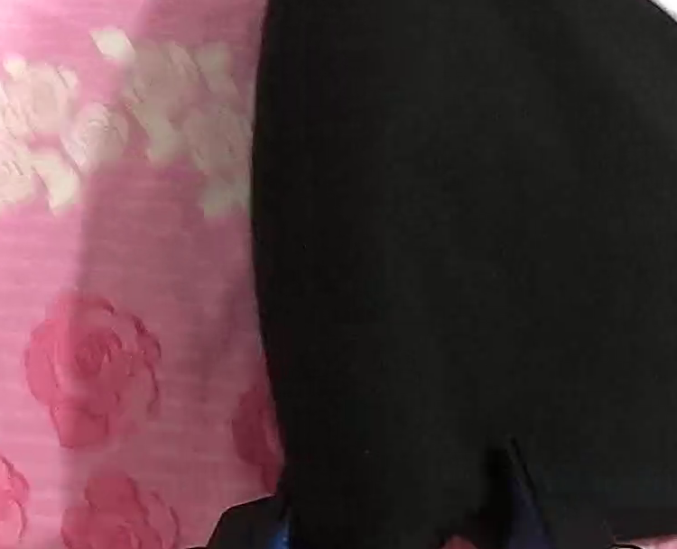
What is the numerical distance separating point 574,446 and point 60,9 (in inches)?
8.58

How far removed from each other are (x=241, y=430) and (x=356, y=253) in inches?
2.14

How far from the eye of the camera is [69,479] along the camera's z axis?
123 millimetres

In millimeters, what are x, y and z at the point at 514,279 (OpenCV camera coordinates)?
(51, 1, 155)

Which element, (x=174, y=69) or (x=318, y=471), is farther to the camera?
(x=174, y=69)

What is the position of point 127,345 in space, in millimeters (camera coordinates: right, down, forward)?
(-55, 18, 137)

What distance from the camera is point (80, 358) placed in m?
0.133

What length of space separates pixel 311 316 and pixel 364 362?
0.016 m

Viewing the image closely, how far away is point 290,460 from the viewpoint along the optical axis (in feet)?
0.413

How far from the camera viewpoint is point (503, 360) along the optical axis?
0.488 ft

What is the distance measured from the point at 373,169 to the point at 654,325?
10.8 cm

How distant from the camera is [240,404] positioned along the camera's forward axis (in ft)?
0.464

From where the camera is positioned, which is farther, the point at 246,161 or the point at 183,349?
the point at 246,161

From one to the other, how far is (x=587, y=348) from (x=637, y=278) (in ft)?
0.106

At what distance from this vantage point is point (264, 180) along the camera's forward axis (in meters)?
0.143

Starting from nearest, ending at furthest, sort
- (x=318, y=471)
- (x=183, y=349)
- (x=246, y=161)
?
(x=318, y=471) < (x=183, y=349) < (x=246, y=161)

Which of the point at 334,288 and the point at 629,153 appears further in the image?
the point at 629,153

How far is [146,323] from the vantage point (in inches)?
5.54

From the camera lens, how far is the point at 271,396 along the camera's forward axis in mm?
144

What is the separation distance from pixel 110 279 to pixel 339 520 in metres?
0.085

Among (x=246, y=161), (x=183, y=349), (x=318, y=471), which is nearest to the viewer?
(x=318, y=471)

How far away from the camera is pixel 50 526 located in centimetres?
11.7

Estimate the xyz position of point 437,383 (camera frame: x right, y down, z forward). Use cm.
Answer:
(2.4, 2.7, 13.6)
